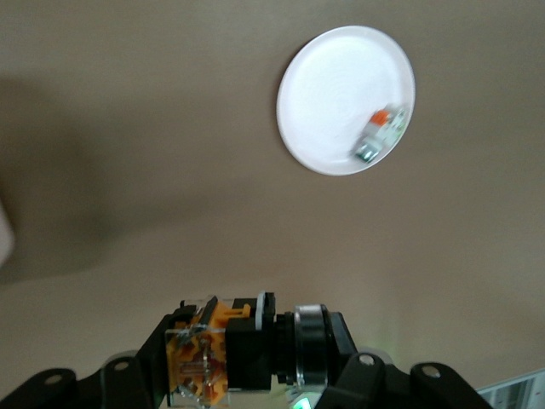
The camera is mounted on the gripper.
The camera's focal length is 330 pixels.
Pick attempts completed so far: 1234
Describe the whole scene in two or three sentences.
A round white plate sits on a plain beige-brown surface, with a small clear and orange item near its edge. Black gripper parts with a clear and orange mechanism show along the bottom of the picture. Part of a pale object is visible at the left edge.
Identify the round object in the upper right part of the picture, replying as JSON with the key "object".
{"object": "white plate"}
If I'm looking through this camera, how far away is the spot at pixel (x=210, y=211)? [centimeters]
46.3cm
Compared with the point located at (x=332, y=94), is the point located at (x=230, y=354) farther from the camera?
no
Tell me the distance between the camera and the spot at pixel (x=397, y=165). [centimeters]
48.8cm
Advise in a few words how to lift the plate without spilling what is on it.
Keep it level and lift slowly.
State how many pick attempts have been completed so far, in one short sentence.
1234 pick attempts have been completed so far.
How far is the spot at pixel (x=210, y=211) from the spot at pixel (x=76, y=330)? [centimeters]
28.3cm
